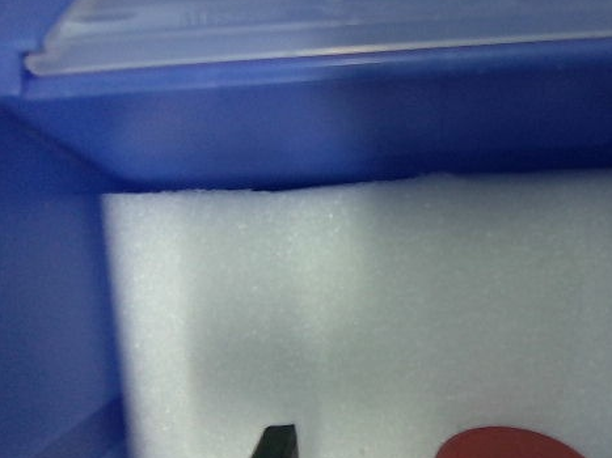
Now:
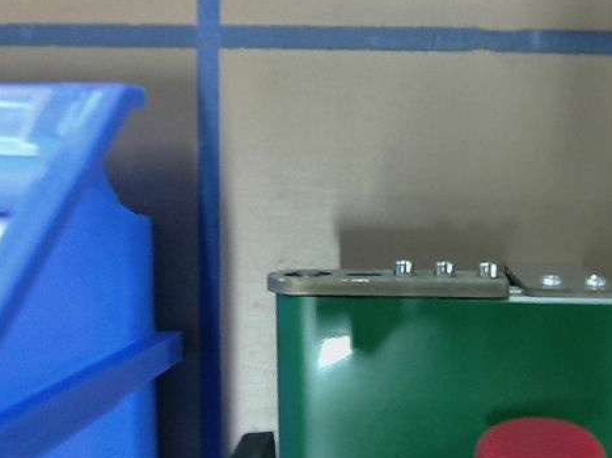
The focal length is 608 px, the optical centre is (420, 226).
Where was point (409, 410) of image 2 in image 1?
out of view
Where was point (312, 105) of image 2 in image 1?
out of view
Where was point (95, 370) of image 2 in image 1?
out of view
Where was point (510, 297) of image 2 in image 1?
out of view
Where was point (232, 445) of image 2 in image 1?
on the gripper
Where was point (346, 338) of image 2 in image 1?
out of view
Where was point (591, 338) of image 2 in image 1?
out of view
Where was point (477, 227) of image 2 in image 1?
out of view
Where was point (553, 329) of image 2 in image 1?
out of view
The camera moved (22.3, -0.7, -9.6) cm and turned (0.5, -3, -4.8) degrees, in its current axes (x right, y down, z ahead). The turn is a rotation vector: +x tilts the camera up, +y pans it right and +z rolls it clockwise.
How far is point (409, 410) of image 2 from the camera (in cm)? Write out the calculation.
In image 1: out of view, so can't triangulate
Estimated depth ≈ 20.7 cm
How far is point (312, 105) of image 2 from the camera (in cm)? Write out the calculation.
In image 1: out of view, so can't triangulate
Estimated depth ≈ 26.7 cm
